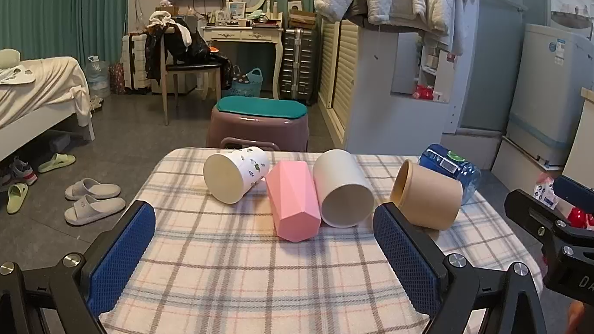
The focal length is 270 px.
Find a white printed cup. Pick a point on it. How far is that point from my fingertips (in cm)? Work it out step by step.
Where the fingertips would meet: pixel (262, 197), depth ≈ 13.1 cm
White printed cup: pixel (235, 179), depth ≈ 34.3 cm
Ahead = object depth − fingertip depth = 34.3 − 13.1 = 21.2 cm
Right of the fingertips ≈ -3.5 cm
Down from the fingertips ≈ 3.2 cm
Distance = √(ahead² + right² + down²) = √(21.2² + (-3.5)² + 3.2²) = 21.7 cm
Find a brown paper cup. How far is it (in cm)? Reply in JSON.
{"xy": [424, 194], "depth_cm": 27.9}
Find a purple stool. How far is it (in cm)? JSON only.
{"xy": [258, 124], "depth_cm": 82.1}
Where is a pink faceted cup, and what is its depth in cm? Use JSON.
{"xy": [294, 206], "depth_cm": 28.6}
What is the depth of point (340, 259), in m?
0.27
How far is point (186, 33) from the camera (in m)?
1.78
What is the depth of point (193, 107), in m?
2.30
